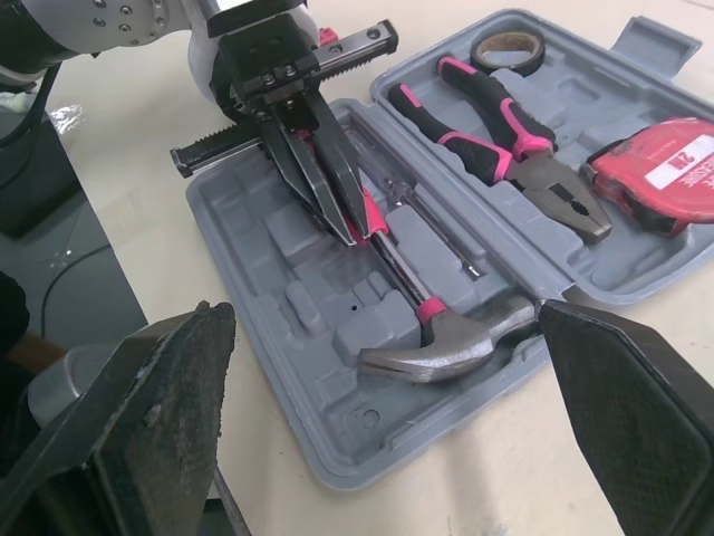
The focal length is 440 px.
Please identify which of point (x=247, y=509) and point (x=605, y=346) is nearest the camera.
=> Point (x=605, y=346)
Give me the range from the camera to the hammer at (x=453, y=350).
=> 18.2 cm
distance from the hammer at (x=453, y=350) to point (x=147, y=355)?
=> 13.8 cm
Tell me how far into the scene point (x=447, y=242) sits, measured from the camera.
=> 21.5 cm
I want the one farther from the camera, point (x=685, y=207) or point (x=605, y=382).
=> Point (x=685, y=207)
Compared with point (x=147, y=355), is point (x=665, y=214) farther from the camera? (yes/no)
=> Yes
